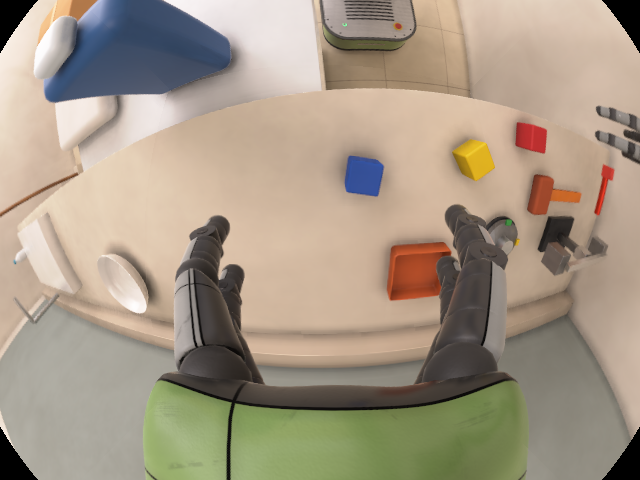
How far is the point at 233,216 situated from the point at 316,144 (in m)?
0.204

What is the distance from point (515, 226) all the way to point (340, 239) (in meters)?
0.388

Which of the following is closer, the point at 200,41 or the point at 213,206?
the point at 200,41

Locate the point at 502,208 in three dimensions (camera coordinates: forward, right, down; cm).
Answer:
(35.8, 38.6, -6.7)

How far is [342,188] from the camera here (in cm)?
36.6

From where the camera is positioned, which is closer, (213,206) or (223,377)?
(223,377)

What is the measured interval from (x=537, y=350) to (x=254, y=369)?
83.6 cm

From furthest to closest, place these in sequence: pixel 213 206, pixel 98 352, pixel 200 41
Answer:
pixel 98 352 > pixel 213 206 > pixel 200 41

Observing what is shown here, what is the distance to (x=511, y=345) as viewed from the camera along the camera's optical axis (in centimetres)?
45.6

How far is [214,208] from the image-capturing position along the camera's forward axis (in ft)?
1.294

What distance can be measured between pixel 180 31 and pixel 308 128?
261 millimetres

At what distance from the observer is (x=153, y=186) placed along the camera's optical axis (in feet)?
1.222

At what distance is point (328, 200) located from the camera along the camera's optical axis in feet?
1.241

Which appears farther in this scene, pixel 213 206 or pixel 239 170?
pixel 213 206

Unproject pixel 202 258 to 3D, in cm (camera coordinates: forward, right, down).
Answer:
(8.5, -5.0, 0.8)

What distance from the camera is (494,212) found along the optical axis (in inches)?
14.36

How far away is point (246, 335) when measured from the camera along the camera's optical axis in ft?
1.868

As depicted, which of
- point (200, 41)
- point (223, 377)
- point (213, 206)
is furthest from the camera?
point (213, 206)

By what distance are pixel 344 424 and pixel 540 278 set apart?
816 millimetres

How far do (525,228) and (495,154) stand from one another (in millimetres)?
221

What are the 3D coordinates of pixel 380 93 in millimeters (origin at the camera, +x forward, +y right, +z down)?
(283, 93, -225)

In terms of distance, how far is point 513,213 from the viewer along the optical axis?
0.361m

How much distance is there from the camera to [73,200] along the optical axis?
1.277ft
